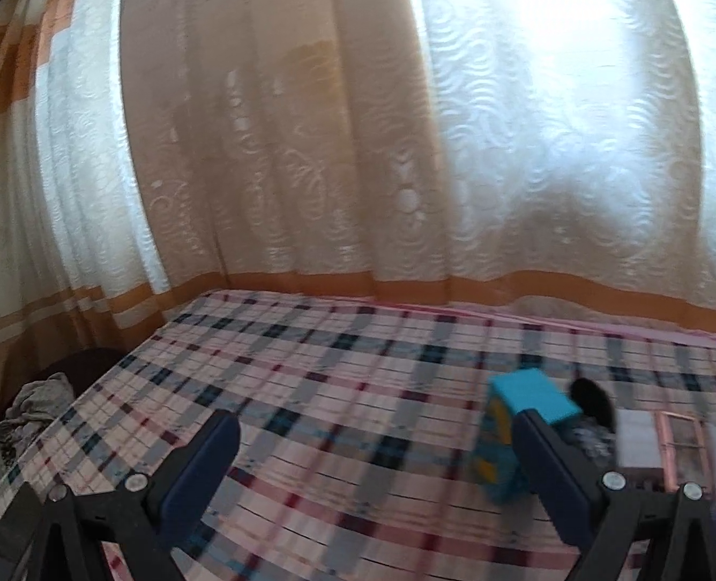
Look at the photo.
1. Tell me the distance from the viewpoint to the spot at 281,215.
1: 18 cm
2: 37 cm
2
2. Tell which is farther away: the spot at 532,385 or the spot at 301,266.
1: the spot at 532,385
2: the spot at 301,266
2
3. how far is it the spot at 566,129 to the spot at 202,121
1: 80 cm
2: 157 cm
3: 41 cm
4: 21 cm
3
4. For the spot at 566,129 and the spot at 369,272, which is farther from the camera?
1: the spot at 369,272
2: the spot at 566,129
1
5. Is it the case that the spot at 202,121 lies farther from the camera than the spot at 425,408?
1: No
2: Yes
2
